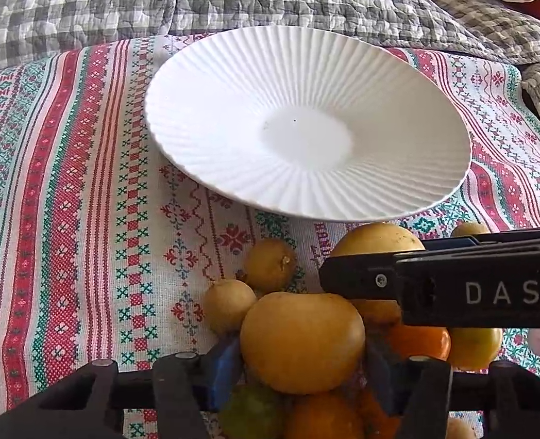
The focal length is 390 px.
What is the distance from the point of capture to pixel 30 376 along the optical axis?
0.14 metres

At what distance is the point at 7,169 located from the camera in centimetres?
22.0

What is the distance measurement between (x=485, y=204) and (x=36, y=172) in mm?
312

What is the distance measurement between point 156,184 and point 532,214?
274mm

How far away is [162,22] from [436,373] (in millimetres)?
366

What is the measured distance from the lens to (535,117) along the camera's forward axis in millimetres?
346

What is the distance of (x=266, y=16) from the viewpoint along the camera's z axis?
34.6cm

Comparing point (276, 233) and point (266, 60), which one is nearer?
point (276, 233)

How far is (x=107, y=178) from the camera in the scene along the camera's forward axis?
0.22 metres

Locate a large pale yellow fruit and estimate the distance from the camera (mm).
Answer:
[376, 239], 161 mm

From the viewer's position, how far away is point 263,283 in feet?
0.60

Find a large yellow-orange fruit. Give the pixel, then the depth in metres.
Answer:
[302, 342], 0.129 metres

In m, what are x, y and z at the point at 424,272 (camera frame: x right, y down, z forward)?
(0.041, 0.014, 0.096)

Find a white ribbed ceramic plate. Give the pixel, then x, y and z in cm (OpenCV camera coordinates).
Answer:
(309, 126), at (2.8, -6.7, 27.1)

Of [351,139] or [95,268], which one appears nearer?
[95,268]

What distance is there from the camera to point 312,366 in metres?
0.13

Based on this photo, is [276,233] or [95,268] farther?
[276,233]

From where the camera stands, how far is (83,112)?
0.26 metres

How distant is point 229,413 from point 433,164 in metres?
0.18

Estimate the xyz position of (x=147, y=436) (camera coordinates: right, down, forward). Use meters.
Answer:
(-0.054, 0.089, 0.136)
